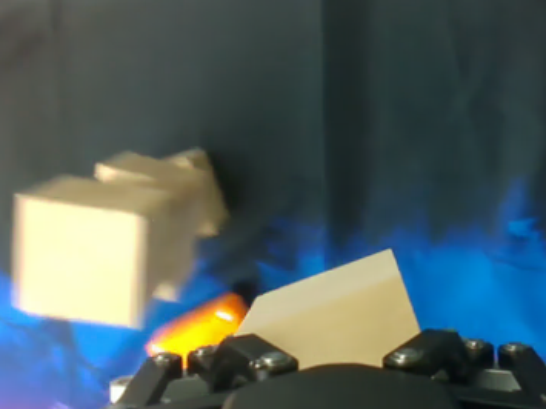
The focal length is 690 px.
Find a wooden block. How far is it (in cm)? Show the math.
Position in the image: (91, 223)
Opposite edges: (83, 319), (100, 184)
Apparent size = √((100 - 83)² + (319 - 184)²) = 136 px
Real size ≈ 7.3 cm
Depth = focal length · real size / apparent size = 690 · 7.3 / 136 = 37.0 cm
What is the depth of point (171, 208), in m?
0.40
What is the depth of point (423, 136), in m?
0.58
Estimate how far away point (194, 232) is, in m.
0.47
